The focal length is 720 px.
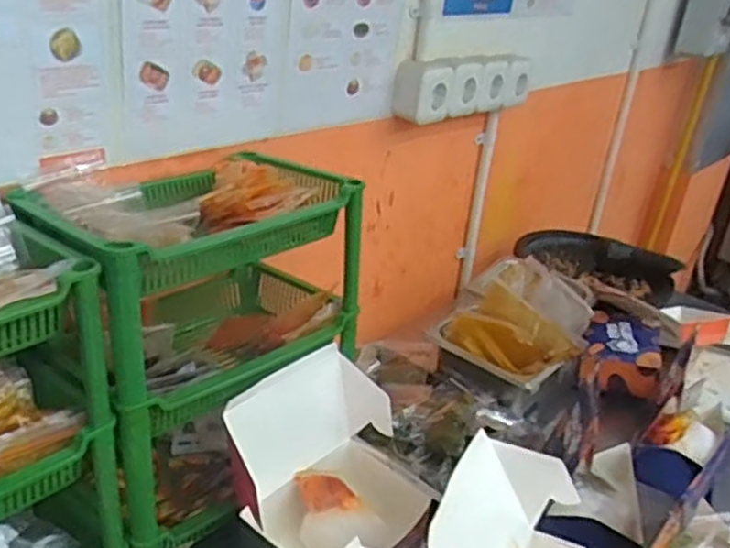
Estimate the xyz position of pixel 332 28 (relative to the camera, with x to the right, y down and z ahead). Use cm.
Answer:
(-4.1, -31.1, 90.9)

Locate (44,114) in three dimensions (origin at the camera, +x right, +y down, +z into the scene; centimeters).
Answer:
(-29.7, -14.8, 65.6)

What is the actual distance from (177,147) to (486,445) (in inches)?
18.03

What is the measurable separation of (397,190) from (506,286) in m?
0.26

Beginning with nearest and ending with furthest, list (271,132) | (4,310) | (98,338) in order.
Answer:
(4,310) → (98,338) → (271,132)

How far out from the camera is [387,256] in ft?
3.95

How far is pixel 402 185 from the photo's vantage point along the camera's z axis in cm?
116.0

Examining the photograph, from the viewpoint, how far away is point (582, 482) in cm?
81.1

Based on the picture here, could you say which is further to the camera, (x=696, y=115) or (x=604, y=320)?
(x=696, y=115)

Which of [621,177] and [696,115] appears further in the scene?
[696,115]

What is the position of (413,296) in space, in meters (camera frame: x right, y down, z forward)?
(0.088, 0.041, 1.300)

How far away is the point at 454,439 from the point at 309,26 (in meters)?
0.53

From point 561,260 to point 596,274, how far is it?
0.276 feet

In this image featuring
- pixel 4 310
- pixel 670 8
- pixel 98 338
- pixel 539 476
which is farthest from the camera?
pixel 670 8

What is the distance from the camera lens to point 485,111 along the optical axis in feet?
3.97

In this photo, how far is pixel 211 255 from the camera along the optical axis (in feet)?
2.19

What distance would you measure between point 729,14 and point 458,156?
3.754 feet

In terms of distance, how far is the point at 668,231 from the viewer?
7.667 ft

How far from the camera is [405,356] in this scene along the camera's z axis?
1.04 m

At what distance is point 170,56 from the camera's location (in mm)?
738

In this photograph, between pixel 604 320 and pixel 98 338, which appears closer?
pixel 98 338

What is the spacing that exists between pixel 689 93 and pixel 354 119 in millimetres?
1571

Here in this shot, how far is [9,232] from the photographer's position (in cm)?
58.5
